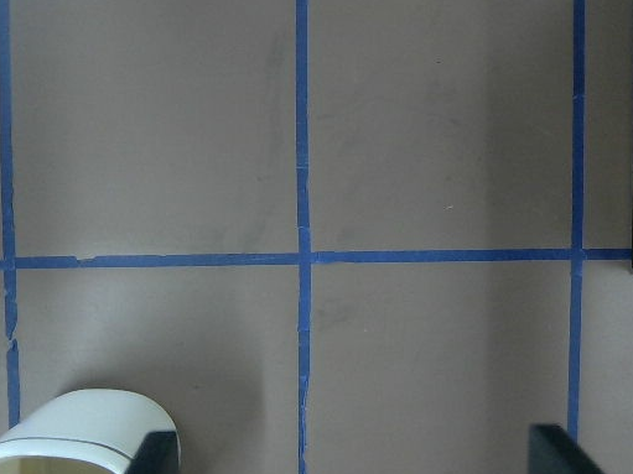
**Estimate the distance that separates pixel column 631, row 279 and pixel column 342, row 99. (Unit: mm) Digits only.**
296

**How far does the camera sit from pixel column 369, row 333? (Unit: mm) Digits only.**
492

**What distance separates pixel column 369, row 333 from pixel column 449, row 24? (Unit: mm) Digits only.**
269

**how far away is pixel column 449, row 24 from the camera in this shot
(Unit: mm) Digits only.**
476

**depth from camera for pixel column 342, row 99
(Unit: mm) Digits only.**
475

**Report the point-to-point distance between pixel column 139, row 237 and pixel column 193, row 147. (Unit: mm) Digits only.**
87

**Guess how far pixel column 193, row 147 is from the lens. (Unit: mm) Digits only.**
471

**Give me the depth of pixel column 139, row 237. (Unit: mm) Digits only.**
474

